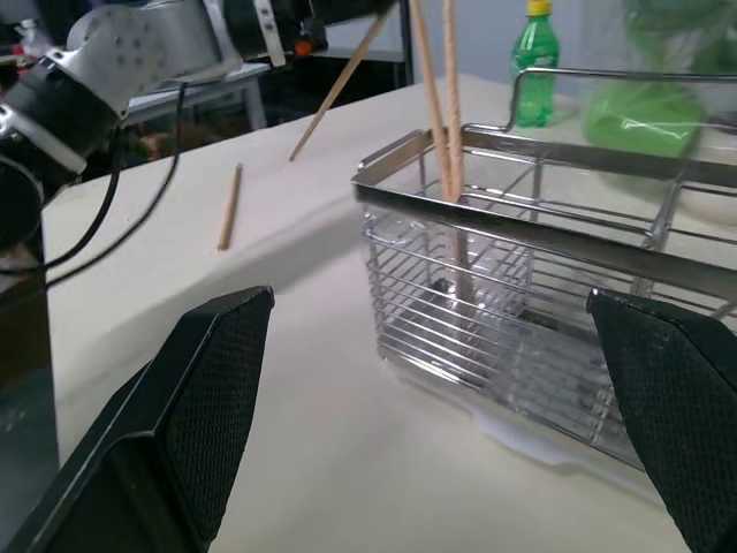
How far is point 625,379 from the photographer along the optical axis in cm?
8.6

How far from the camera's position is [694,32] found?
1.072ft

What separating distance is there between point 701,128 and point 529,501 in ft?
1.19

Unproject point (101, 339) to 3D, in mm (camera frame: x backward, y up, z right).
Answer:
(-379, -52, -220)

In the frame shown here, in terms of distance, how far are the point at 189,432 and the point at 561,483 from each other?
0.23 meters

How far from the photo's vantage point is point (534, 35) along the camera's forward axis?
1.989 ft

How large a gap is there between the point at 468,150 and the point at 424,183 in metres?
0.03

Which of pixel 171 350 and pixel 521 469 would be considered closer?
pixel 171 350

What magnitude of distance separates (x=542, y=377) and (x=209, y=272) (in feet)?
1.07

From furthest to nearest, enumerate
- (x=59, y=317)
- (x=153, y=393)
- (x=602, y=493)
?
(x=59, y=317) > (x=602, y=493) > (x=153, y=393)

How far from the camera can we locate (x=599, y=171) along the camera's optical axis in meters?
0.22

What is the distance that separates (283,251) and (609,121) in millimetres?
339

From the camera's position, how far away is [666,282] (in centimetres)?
15.6

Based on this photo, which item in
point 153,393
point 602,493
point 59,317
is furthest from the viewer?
point 59,317

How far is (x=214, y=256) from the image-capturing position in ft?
1.54

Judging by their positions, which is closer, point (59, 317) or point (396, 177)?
point (396, 177)

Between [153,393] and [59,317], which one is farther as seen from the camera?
[59,317]

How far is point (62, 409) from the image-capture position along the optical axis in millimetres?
319

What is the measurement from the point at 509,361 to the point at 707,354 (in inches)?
7.02

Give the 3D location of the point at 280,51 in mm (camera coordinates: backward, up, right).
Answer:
(-323, 162, -60)

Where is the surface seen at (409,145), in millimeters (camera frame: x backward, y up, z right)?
(-253, 73, 25)

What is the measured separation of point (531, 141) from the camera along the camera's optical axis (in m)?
0.23

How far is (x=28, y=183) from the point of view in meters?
0.27
